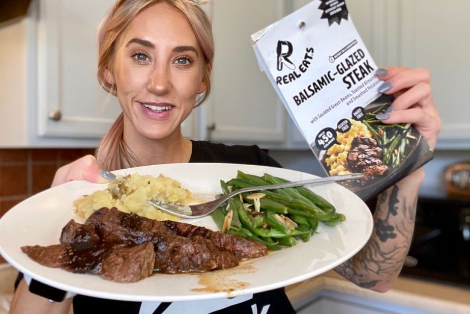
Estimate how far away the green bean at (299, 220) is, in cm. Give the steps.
Edge pixels: (290, 218), (309, 221)
Physical span ≈ 2.2 cm
Apparent span = sqrt((309 - 290)^2 + (221 - 218)^2) = 19 px
Focal length ≈ 390 px
Depth = focal length * physical span / apparent span = 390 * 2.2 / 19 = 45.2 cm
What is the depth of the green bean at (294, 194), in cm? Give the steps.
Edge pixels: (261, 176), (323, 209)
Physical span ≈ 8.4 cm
Apparent span = sqrt((323 - 261)^2 + (209 - 176)^2) = 70 px
Depth = focal length * physical span / apparent span = 390 * 8.4 / 70 = 46.8 cm
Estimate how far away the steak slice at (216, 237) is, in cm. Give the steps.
Edge pixels: (165, 225), (268, 252)
Physical span ≈ 11.4 cm
Apparent span = sqrt((268 - 165)^2 + (252 - 225)^2) = 106 px
Depth = focal length * physical span / apparent span = 390 * 11.4 / 106 = 41.9 cm
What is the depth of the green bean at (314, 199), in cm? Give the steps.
Edge pixels: (298, 187), (334, 211)
Physical span ≈ 5.1 cm
Apparent span = sqrt((334 - 298)^2 + (211 - 187)^2) = 43 px
Depth = focal length * physical span / apparent span = 390 * 5.1 / 43 = 46.3 cm
